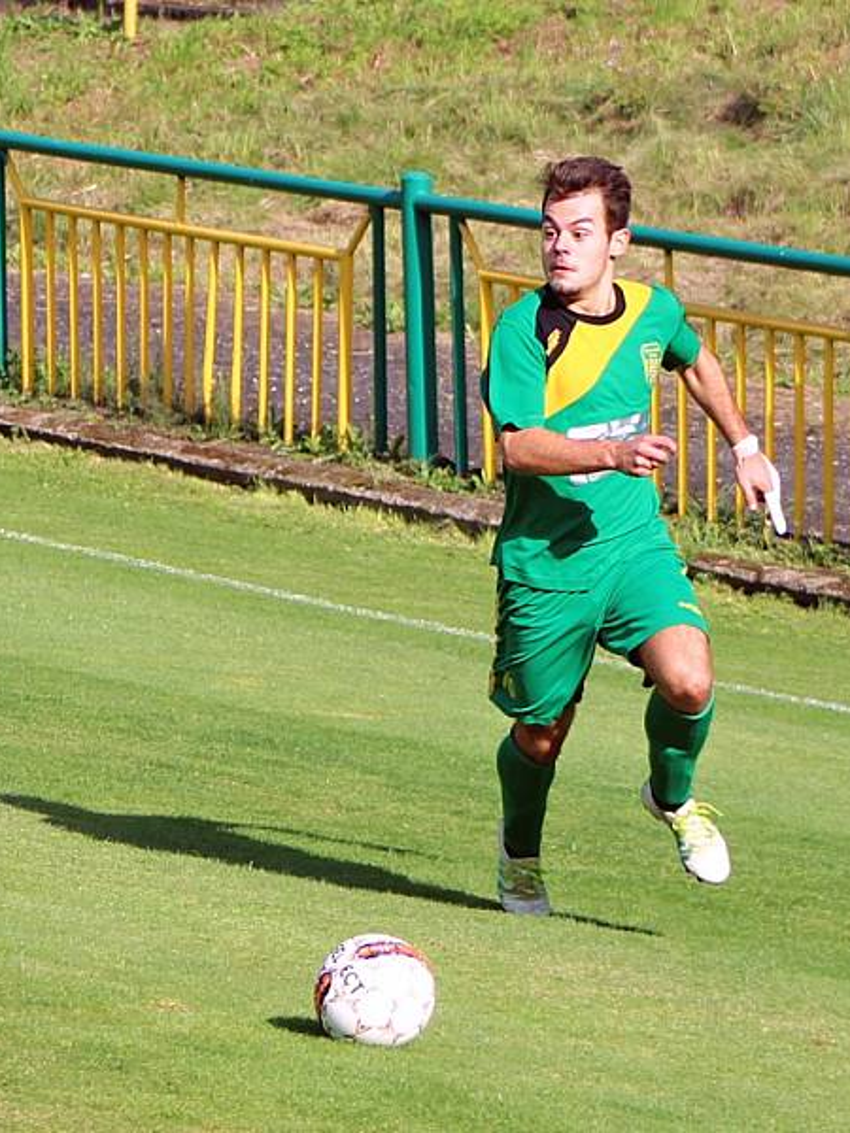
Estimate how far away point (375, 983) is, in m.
13.750
